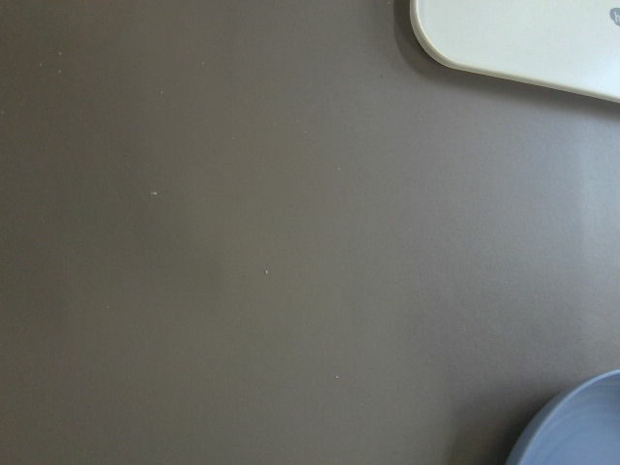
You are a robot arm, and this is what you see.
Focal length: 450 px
From where this photo was taken, how far away is the surface at 323,182 in millimetres? Digits only. 278
I need the depth offset of the surface at 353,71 relative to the surface at 129,267, please. Report lengths in millimetres. Digits only. 52
how far away is the surface at 234,398 from the camera in this shot
Report lengths in millimetres. Digits only. 248
Any idea how far the surface at 364,208 is from the surface at 430,422 in millimetres? Digits only. 141
How far is it from the surface at 172,55 over to the surface at 323,182 in millimetres? Digits only. 113
Where along the depth axis is the surface at 364,208, counting from the camera in millimetres? Digits only. 284
How far away from the viewer does the surface at 172,55 sit in millimetres? Digits only. 257
Estimate how far from the lens the surface at 430,422 is. Report lengths in millimetres. Digits only. 283
